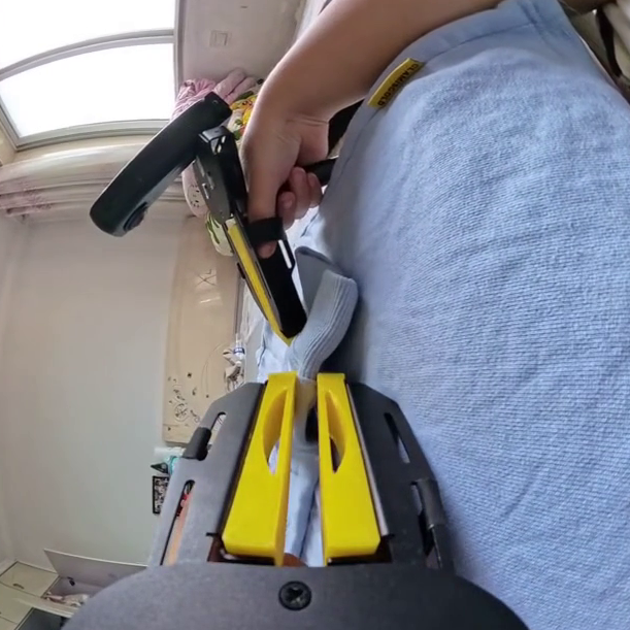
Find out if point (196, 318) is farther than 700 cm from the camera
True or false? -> False
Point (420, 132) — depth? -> About 17.0 cm from the camera.
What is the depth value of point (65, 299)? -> It's about 256.0 cm away.
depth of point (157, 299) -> Its depth is about 291.5 cm.
